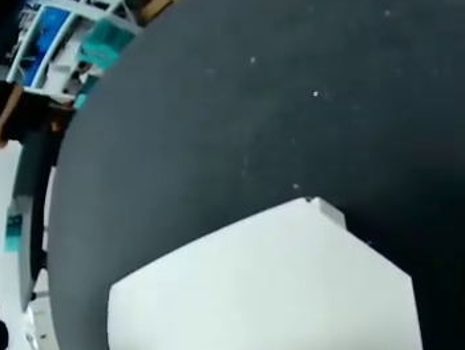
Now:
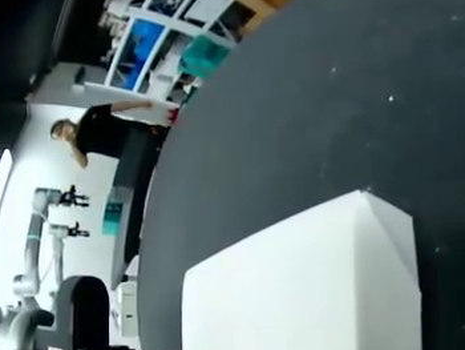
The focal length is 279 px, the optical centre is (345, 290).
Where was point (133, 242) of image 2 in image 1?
[37, 256]
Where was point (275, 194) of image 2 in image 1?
[194, 195]
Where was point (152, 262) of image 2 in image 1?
[62, 276]
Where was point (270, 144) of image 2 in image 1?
[184, 140]
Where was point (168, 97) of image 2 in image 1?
[64, 90]
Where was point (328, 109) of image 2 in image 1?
[248, 104]
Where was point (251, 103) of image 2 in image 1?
[160, 95]
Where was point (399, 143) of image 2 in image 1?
[325, 141]
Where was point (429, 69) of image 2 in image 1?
[356, 66]
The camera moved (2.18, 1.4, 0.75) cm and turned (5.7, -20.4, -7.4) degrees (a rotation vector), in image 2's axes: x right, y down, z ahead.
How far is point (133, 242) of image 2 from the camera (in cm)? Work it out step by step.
In image 1: (37, 256)
Lens distortion: too large to triangulate
Depth by eye: about 101.2 cm
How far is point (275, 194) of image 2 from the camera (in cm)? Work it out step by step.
In image 1: (194, 195)
Lens distortion: too large to triangulate
Depth by eye: about 21.6 cm
